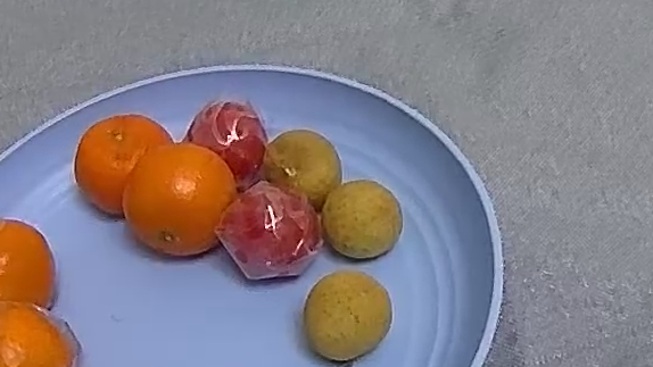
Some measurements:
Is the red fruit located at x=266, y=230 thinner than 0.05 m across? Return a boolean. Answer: True
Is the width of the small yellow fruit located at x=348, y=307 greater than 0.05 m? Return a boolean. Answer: False
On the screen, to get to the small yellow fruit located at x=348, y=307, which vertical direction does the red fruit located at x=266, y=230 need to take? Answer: down
